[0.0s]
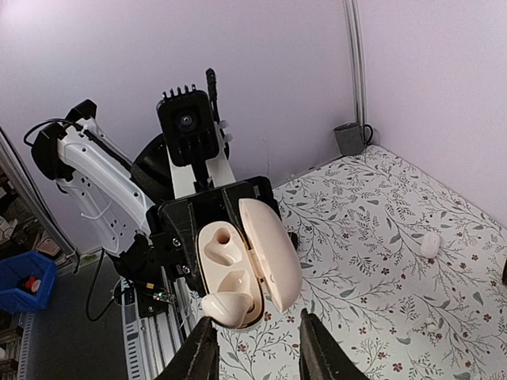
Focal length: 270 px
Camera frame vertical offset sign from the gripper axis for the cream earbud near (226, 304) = Up
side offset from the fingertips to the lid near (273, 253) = 0.6 cm right
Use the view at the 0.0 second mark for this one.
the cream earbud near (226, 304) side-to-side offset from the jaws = 1.2 cm left
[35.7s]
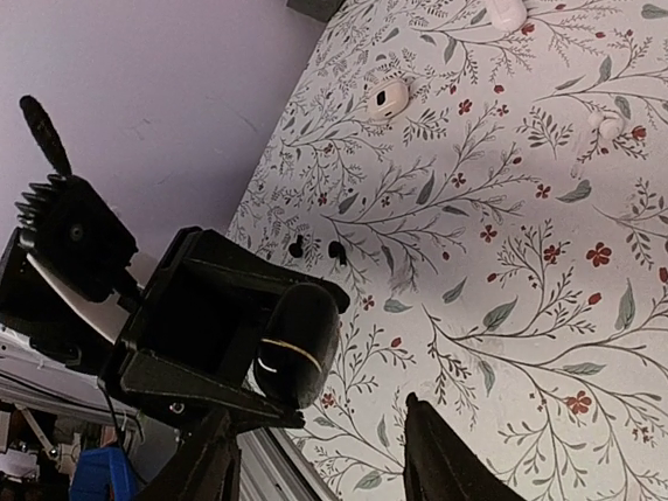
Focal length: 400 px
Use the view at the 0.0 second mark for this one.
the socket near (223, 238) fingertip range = 4.7 cm
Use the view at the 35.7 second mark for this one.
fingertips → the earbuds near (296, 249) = 38.5 cm
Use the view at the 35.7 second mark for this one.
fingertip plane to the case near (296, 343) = 3.3 cm
